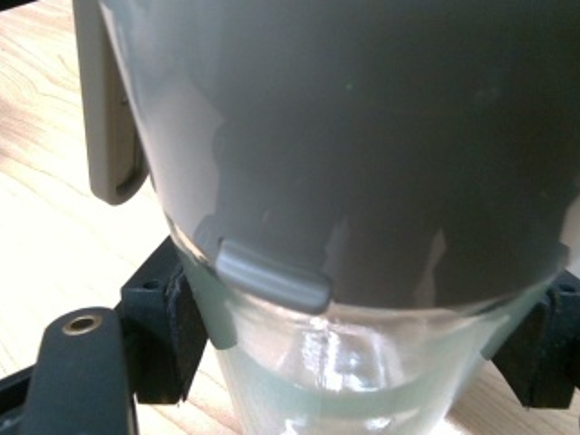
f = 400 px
- Which one is more distant from the lens: point column 185, row 345 or point column 29, row 78?
- Point column 29, row 78 is the more distant one.
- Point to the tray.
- I don't see the tray anywhere in the frame.
- Does the photo show a grey lid?
- yep
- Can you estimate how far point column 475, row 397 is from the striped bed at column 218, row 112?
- There isn't a striped bed in this view.
